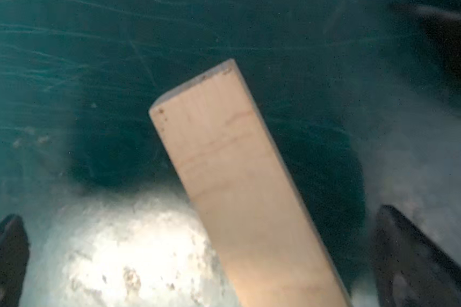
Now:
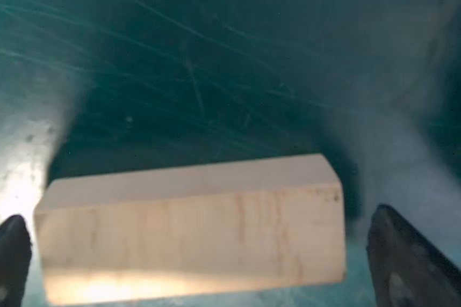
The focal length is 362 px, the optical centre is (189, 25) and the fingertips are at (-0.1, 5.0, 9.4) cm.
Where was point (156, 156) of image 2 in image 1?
[124, 135]
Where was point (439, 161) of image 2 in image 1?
[392, 75]
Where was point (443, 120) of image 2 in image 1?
[379, 33]
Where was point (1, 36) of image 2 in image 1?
out of view
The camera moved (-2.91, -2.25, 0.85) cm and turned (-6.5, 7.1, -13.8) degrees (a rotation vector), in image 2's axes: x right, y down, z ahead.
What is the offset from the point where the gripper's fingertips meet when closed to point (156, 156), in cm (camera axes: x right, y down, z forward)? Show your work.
In image 1: (124, 135)
Lens distortion: small
With the camera's turn undone = (124, 135) rotated by (6.5, -7.1, 13.8) degrees = (59, 71)
Shift in x = 59 - 156 = -97 px
Pixels from centre = 59 - 189 = -130 px
Depth = (focal length * move right - pixels from centre * move ahead) / shift = (362 * (-2.91) - (-130) * 0.85) / (-97) = (-1053.42 - (-110.5)) / (-97) = -942.92 / (-97) = 9.7 cm
Right of the camera ~ -0.9 cm
Down from the camera ~ 3.3 cm
Offset = (right, down, depth) - fingertips = (-0.9, 3.3, 9.7) - (-0.1, 5.0, 9.4) = (-0.8, -1.7, 0.3) cm
Is that point where the fingertips would close? maybe
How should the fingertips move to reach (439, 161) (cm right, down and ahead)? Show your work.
In image 1: (392, 75)
Lens distortion: small
With the camera's turn undone = (392, 75) rotated by (6.5, -7.1, 13.8) degrees = (323, 71)
Shift in x = 323 - 439 = -116 px
Pixels from centre = 323 - 189 = 134 px
Depth = (focal length * move right - pixels from centre * move ahead) / shift = (362 * (-2.91) - 134 * 0.85) / (-116) = (-1053.42 - 113.9) / (-116) = -1167.32 / (-116) = 10.1 cm
Right of the camera ~ 7.0 cm
Down from the camera ~ 3.6 cm
Offset = (right, down, depth) - fingertips = (7.0, 3.6, 10.1) - (-0.1, 5.0, 9.4) = (7.1, -1.4, 0.7) cm
Is that point where the fingertips would close? no
